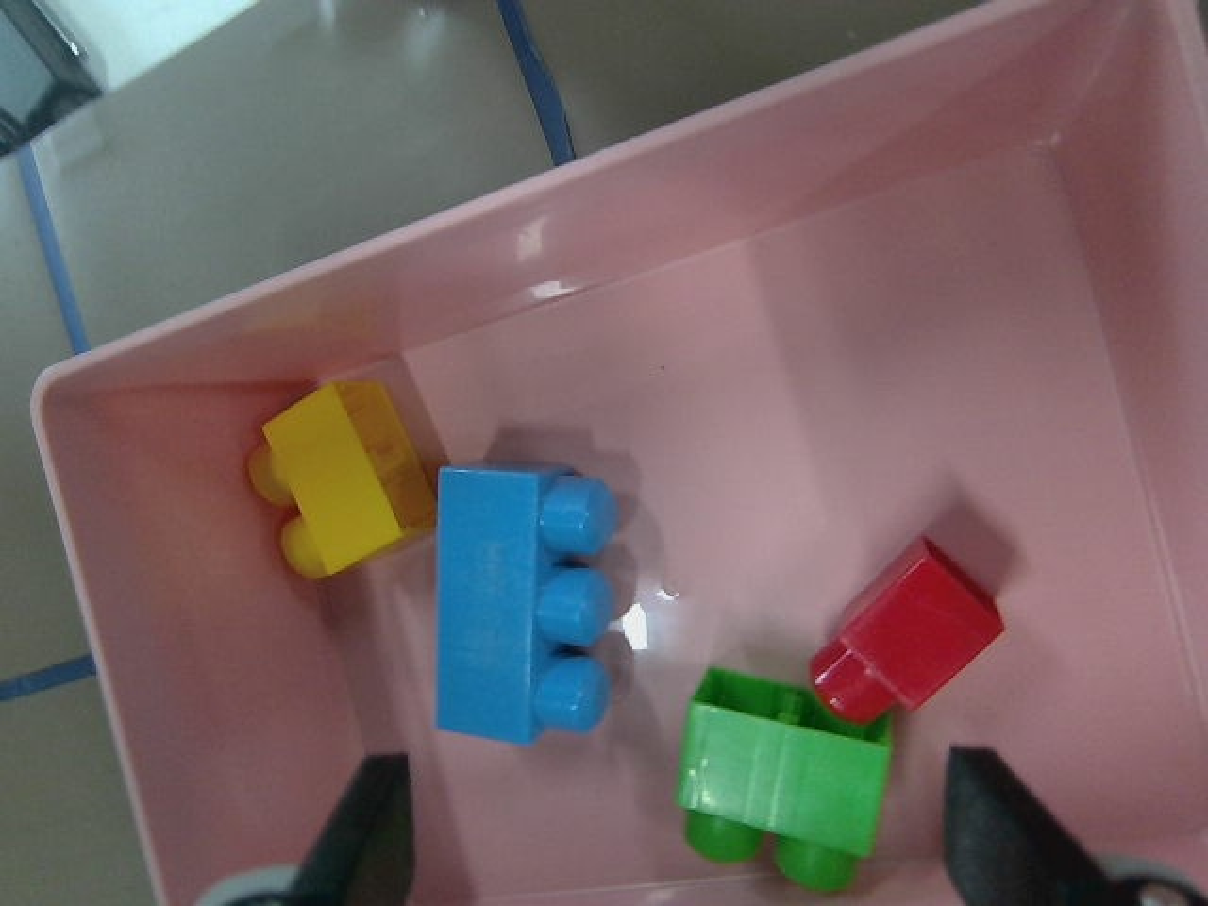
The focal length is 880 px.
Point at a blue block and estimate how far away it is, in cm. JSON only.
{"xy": [521, 608], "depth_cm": 29.9}
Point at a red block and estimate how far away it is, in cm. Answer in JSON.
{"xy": [920, 621], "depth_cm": 26.0}
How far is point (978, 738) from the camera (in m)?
0.292
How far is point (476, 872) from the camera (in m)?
0.356
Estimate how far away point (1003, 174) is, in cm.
27.3
